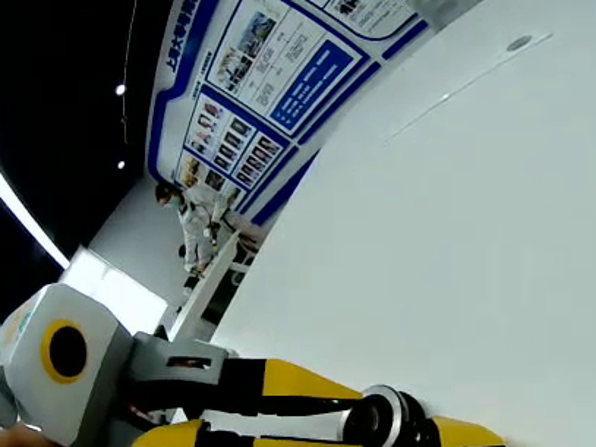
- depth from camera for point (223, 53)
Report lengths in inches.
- About 93 inches from the camera.
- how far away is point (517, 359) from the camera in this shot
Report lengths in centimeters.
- Point (517, 359) sits about 9 centimeters away.
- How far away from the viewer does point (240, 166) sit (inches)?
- Its depth is about 138 inches.
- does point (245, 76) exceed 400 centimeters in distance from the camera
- no
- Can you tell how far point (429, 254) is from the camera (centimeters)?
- Roughly 19 centimeters.
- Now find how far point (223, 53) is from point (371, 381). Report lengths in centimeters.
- Just about 280 centimeters.
